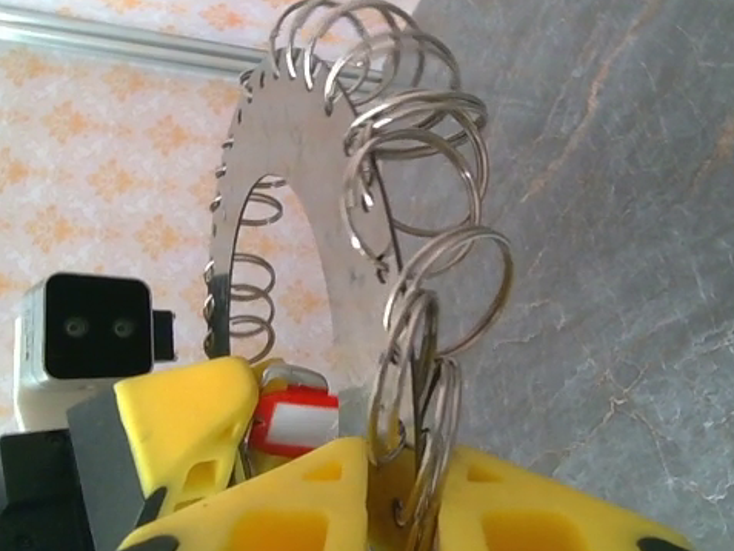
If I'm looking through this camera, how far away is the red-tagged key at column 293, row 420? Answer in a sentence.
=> The depth of the red-tagged key at column 293, row 420 is 17 cm.
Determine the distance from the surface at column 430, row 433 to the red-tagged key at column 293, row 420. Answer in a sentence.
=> Taking depth into account, the surface at column 430, row 433 and the red-tagged key at column 293, row 420 are 10 cm apart.
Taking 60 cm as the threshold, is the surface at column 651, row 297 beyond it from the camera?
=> Nope
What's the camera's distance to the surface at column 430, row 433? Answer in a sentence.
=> The surface at column 430, row 433 is at a depth of 8 cm.
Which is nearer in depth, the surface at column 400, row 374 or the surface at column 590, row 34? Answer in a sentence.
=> Comparing the surface at column 400, row 374 and the surface at column 590, row 34, the smaller distance from the camera belongs to the surface at column 400, row 374.
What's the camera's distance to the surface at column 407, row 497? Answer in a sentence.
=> The distance between the lens and the surface at column 407, row 497 is 8 cm.
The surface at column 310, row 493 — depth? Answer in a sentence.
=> From the lens, the surface at column 310, row 493 is about 8 cm away.
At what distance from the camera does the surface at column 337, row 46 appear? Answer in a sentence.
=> From the viewpoint of this photo, the surface at column 337, row 46 is 82 cm away.
